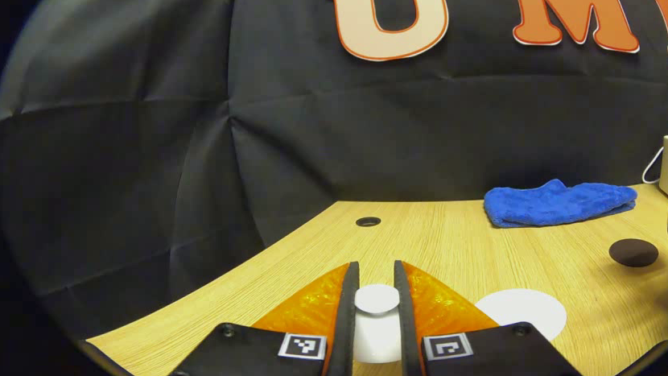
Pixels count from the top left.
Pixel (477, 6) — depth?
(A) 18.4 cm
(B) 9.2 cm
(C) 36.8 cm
(C)
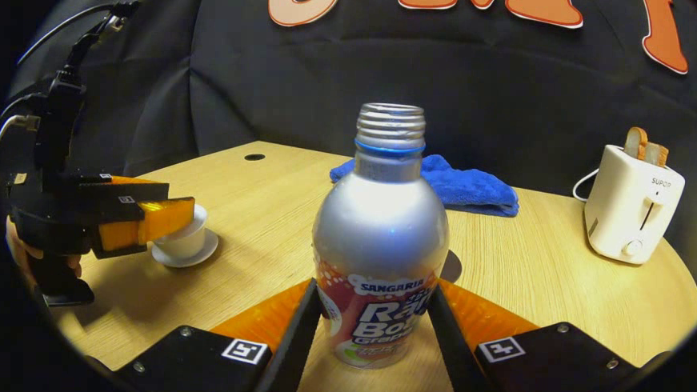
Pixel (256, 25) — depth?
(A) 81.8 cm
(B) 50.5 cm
(B)
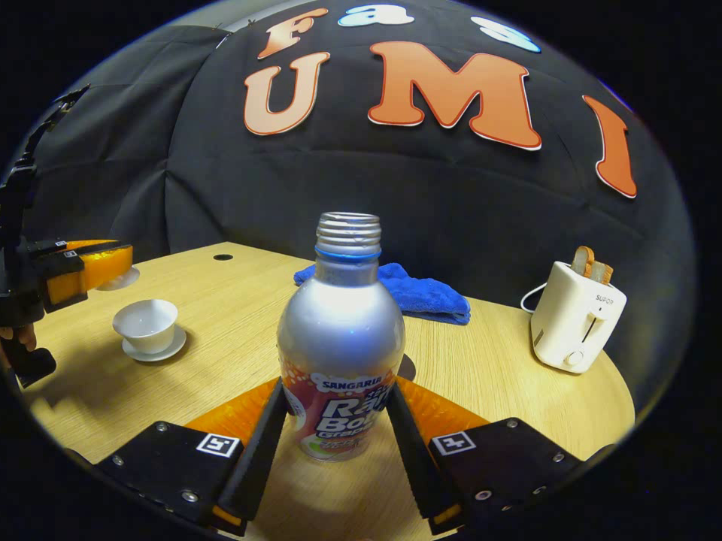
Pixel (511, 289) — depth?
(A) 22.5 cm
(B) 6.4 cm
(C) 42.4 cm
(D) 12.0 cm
(C)
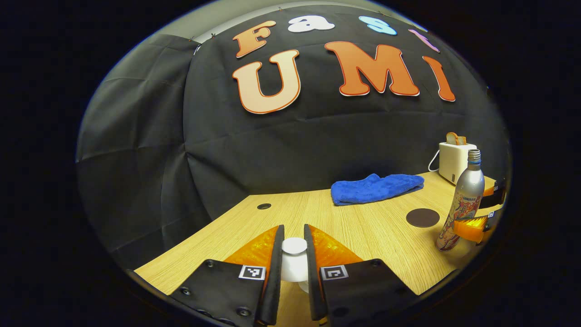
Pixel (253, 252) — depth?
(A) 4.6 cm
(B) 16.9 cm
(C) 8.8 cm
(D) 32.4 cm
(C)
